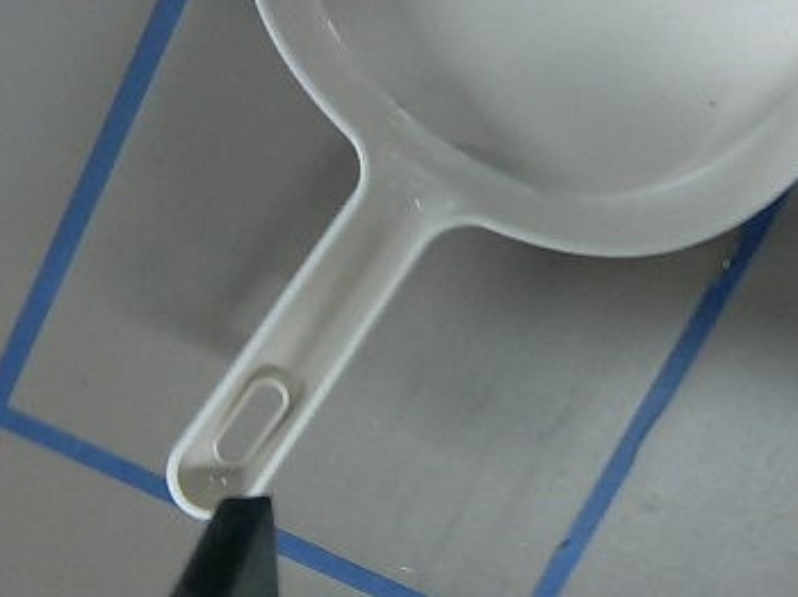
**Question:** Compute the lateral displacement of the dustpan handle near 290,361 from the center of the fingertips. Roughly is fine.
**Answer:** Looks like 8cm left.

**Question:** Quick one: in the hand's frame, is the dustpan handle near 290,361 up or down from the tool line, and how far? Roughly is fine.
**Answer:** It's 3cm down in the gripper's frame.

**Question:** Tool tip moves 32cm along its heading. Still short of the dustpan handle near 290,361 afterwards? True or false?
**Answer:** false

